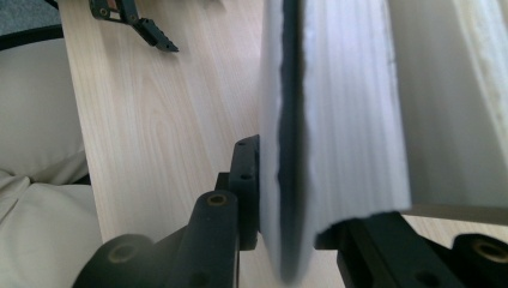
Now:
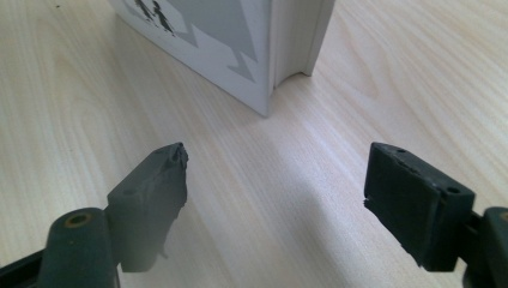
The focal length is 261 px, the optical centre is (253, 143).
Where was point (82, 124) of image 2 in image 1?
[156, 130]
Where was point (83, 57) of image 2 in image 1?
[163, 79]
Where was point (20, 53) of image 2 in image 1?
[120, 66]
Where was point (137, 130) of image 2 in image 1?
[193, 143]
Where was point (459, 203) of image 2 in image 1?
on the gripper
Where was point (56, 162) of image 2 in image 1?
[137, 154]
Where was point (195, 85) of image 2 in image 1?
[238, 120]
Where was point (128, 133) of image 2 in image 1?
[187, 145]
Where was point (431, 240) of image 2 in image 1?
on the gripper
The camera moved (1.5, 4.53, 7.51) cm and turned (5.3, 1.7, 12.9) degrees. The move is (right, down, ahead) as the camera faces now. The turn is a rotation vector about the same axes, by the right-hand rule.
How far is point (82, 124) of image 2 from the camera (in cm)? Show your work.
Match in image 1: (156, 130)
Lens distortion: small
With the camera's turn undone = (156, 130) rotated by (-5.3, -1.7, -12.9) degrees = (149, 177)
Shift in x = 149 - 82 = 67 px
Pixels from centre = 149 - 253 = -104 px
Depth = (focal length · move right - pixels from centre · move ahead) / shift = (261 · 1.5 - (-104) · 7.51) / 67 = (391.5 - (-781.04)) / 67 = 1172.54 / 67 = 17.5 cm
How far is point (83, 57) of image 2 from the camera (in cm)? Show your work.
Match in image 1: (163, 79)
Lens distortion: small
With the camera's turn undone = (163, 79) rotated by (-5.3, -1.7, -12.9) degrees = (146, 126)
Shift in y = 126 - 57 = 69 px
Pixels from centre = 126 - 143 = -17 px
Depth = (focal length · move down - pixels from centre · move ahead) / shift = (261 · 4.53 - (-17) · 7.51) / 69 = (1182.33 - (-127.67)) / 69 = 1310 / 69 = 19.0 cm
